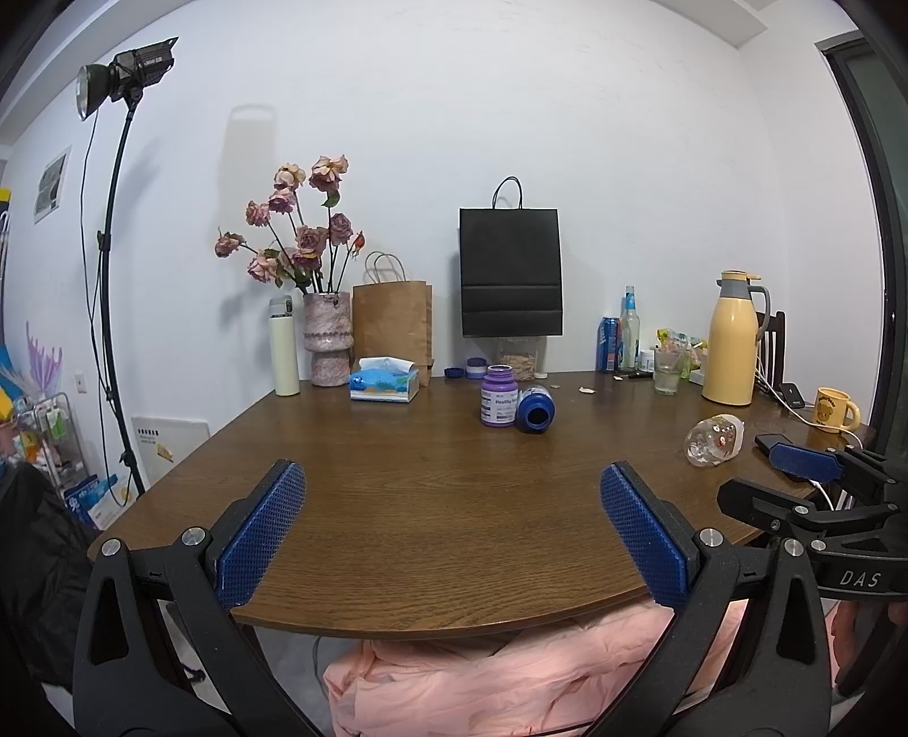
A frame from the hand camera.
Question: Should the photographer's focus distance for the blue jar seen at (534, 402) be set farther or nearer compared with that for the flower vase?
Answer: nearer

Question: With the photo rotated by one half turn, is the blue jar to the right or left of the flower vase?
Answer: left

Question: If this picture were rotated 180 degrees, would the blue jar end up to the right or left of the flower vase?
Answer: left

